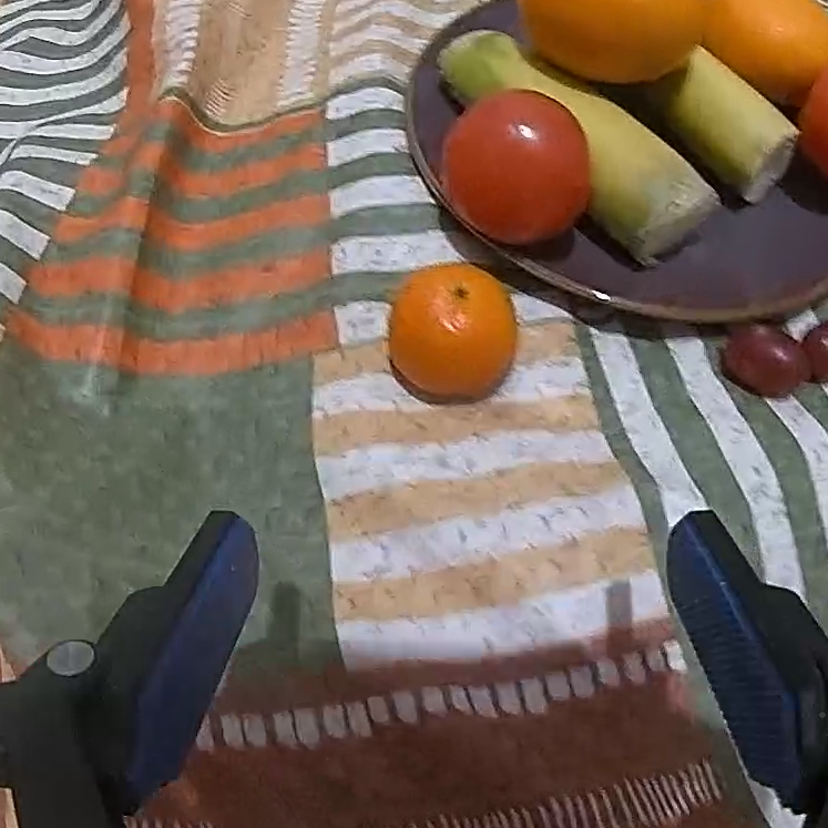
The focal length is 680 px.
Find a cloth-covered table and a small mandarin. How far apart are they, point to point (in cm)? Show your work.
Cloth-covered table: at (197, 251), depth ≈ 22.7 cm
Small mandarin: at (450, 333), depth ≈ 18.1 cm
Difference across the image ≈ 9.6 cm
Depth difference = 22.7 − 18.1 = 4.6 cm
Straight-line distance = √(difference across the image² + depth difference²) = √(9.6² + 4.6²) = 10.6 cm
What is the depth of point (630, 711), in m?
0.145
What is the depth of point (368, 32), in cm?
27.9
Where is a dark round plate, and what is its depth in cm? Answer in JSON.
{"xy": [753, 272], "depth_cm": 22.2}
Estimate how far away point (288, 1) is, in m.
0.311
